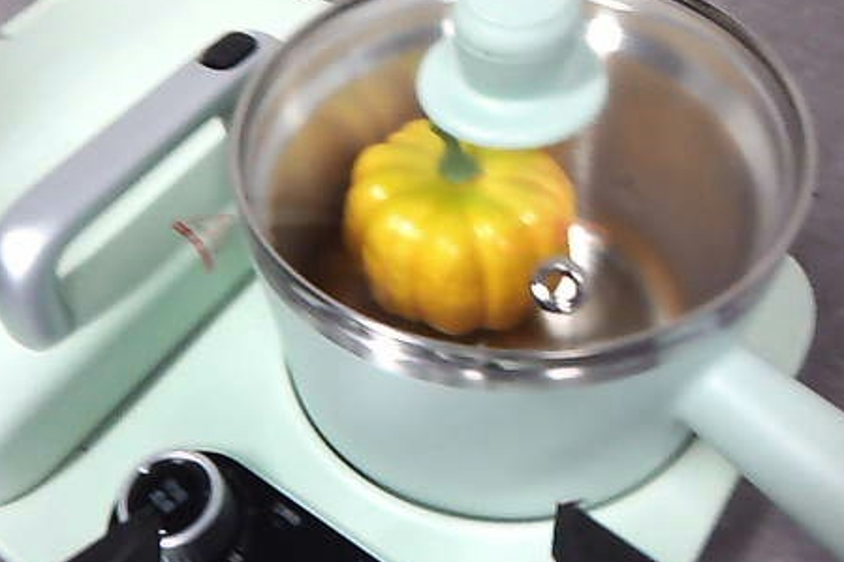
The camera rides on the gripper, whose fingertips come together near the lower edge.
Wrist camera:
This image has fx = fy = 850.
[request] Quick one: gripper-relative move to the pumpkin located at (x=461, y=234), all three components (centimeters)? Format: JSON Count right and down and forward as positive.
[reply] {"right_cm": 3.4, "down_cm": -0.3, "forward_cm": 16.3}
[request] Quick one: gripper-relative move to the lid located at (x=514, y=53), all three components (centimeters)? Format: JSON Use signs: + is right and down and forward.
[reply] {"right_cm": 3.8, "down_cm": -6.1, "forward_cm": 10.9}
